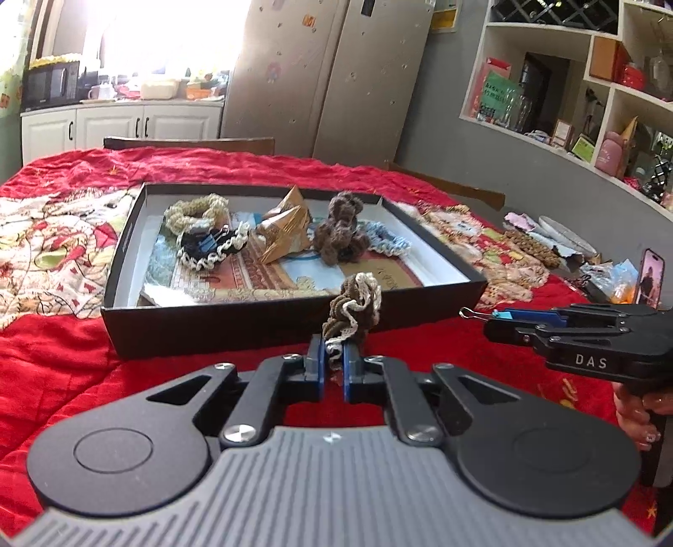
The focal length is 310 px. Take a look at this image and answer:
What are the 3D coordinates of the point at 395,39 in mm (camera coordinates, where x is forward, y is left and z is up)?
(1243, -312, 1139)

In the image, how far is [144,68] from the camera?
4.897 ft

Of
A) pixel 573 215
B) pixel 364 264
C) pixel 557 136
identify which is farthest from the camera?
pixel 557 136

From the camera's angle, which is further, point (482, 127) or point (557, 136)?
point (482, 127)

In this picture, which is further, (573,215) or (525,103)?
(525,103)

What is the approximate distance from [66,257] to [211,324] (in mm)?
190

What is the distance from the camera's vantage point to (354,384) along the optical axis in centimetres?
9.3

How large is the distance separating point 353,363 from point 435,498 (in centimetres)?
6.7

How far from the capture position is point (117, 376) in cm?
15.0

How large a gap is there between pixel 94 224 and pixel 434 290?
361 mm

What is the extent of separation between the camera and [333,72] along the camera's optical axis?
126.7 cm

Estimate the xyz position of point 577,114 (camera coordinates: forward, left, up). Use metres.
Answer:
(1.474, -1.691, 1.057)

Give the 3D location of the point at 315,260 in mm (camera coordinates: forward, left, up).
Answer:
(309, 17, 7)

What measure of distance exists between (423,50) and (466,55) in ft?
0.856

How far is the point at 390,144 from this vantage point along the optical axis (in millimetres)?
1569

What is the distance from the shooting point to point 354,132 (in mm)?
1468

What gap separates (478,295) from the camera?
283 millimetres

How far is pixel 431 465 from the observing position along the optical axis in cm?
4.8

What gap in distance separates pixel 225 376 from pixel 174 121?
180.3 centimetres

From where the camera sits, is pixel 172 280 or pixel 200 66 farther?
pixel 200 66

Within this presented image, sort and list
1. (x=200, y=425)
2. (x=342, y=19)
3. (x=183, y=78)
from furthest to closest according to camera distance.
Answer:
(x=183, y=78) → (x=342, y=19) → (x=200, y=425)

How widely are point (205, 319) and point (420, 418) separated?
142 millimetres

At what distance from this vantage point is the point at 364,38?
120.1 cm
